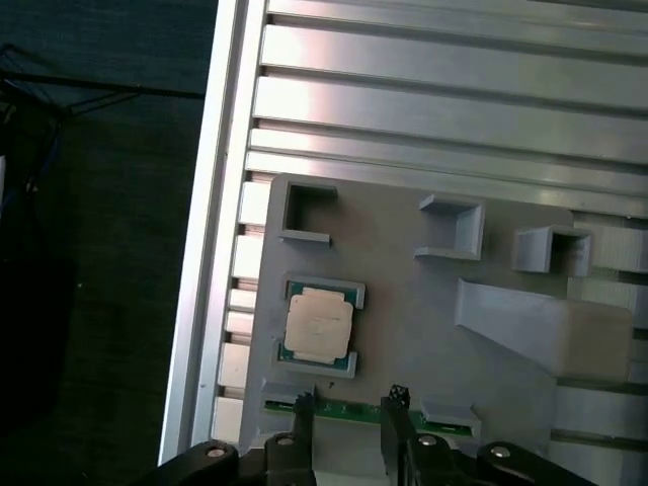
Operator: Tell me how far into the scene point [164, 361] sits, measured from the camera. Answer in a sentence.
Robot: That's 44 inches.
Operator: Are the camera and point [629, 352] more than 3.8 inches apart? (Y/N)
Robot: Y
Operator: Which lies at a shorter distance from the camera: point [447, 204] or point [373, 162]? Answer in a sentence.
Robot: The closer one is point [447, 204].
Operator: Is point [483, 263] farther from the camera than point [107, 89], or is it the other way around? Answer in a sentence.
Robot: Point [107, 89], it's more distant.
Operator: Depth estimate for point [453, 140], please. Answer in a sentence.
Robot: It's 12 inches away.
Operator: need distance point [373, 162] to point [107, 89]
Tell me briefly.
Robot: About 39 inches.
